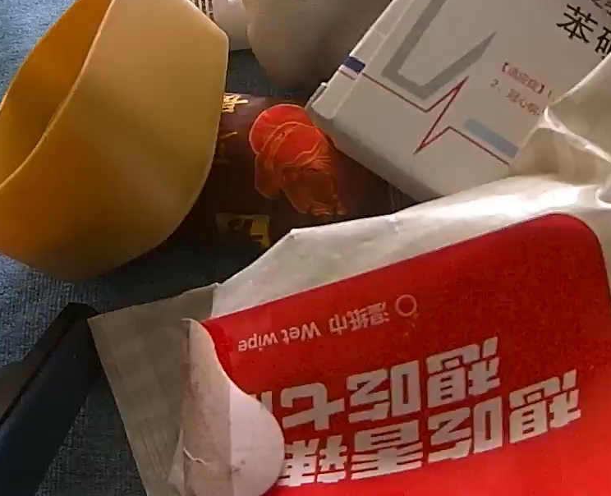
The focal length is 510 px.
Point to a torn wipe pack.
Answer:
[448,404]

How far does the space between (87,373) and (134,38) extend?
2.80 inches

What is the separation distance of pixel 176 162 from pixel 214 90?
1.8 centimetres

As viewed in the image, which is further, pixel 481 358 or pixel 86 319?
pixel 86 319

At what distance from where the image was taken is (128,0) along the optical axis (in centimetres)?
8.1

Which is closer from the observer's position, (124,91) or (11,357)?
(124,91)

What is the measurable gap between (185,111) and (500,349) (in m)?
0.065

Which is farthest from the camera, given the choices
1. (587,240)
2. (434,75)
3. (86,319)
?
(86,319)

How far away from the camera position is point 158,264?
0.121m

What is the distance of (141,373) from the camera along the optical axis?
101mm

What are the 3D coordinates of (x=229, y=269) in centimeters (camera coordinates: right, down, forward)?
(-1.8, 0.5, 12.0)

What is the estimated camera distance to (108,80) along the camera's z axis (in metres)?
0.074

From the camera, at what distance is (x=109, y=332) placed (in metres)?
0.104

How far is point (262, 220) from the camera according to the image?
4.19 inches

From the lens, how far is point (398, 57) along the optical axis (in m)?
0.085

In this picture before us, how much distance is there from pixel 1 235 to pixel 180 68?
0.049 meters

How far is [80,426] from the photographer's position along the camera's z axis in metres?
0.104

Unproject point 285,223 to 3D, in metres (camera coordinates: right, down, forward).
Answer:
(-0.004, -0.005, 0.106)
